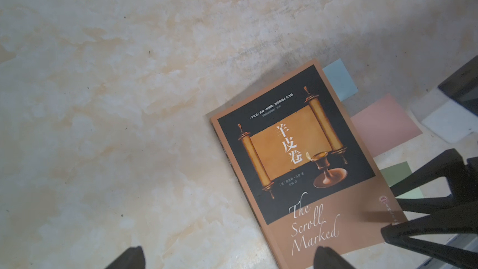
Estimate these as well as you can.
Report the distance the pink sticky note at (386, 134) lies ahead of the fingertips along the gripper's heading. 5.1 in
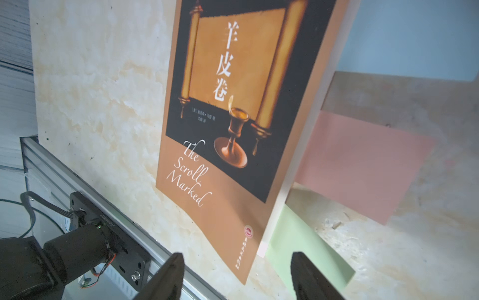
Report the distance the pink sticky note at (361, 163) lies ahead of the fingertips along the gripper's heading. 1.8 in
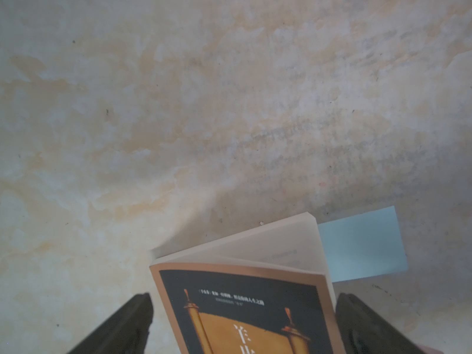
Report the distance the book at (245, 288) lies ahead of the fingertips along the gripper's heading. 0.9 in
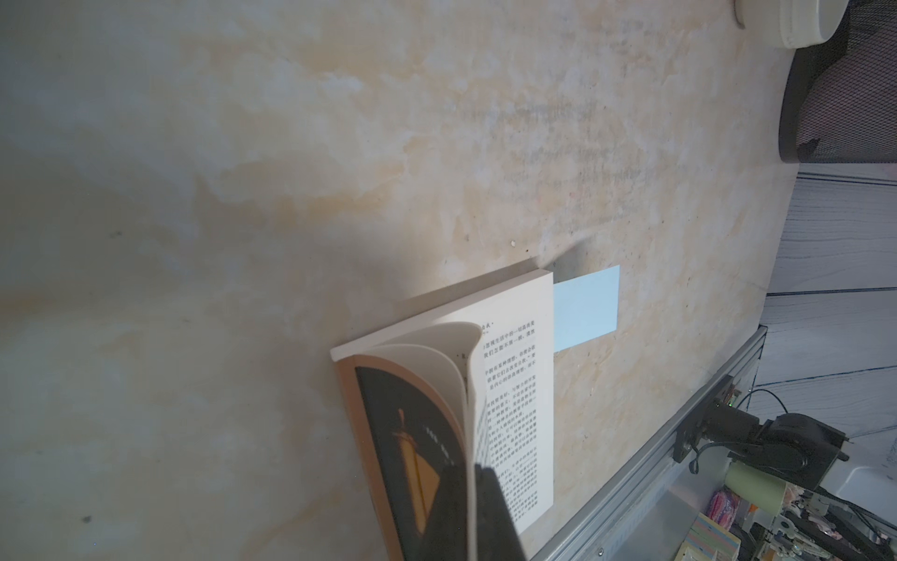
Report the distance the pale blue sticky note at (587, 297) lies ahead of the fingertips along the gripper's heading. 6.5 in
